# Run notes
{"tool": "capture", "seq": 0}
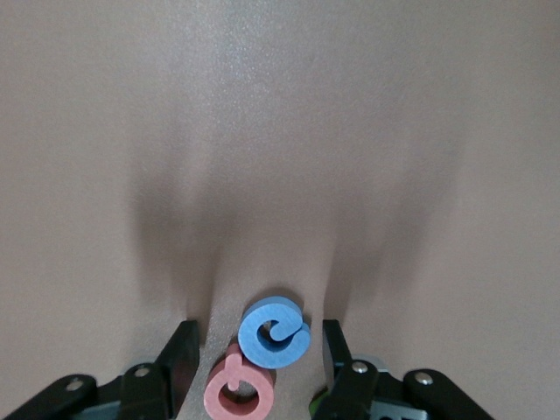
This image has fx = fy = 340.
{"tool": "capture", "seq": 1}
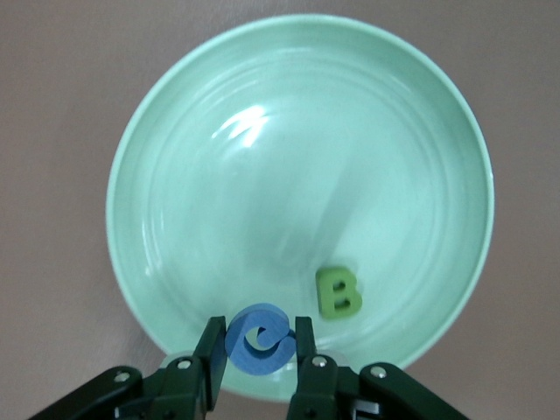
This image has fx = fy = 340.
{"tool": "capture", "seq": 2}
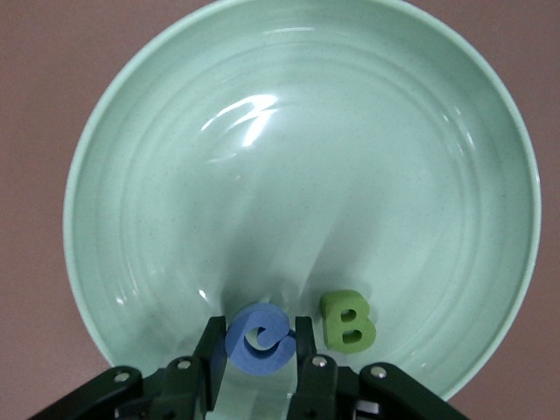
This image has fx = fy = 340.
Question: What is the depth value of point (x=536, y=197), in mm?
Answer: 142

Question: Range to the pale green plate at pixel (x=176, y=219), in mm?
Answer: 155

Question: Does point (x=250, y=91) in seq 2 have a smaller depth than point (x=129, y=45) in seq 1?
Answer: Yes.

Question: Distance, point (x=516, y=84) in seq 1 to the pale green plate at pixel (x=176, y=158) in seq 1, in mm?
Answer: 199

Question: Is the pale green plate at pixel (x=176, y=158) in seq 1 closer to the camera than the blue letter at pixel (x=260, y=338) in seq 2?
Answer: No.

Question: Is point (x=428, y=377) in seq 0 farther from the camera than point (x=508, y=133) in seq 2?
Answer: No.

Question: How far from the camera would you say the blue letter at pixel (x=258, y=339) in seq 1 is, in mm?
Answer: 151

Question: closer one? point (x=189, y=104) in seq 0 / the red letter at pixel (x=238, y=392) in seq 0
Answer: point (x=189, y=104) in seq 0

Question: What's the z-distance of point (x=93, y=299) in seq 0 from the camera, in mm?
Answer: 156

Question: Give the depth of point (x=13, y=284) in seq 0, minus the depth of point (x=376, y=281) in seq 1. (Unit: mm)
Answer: -51

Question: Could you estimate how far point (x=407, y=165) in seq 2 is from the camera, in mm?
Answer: 160

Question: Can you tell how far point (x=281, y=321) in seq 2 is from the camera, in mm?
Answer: 150

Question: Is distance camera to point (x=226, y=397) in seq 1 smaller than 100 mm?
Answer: No.

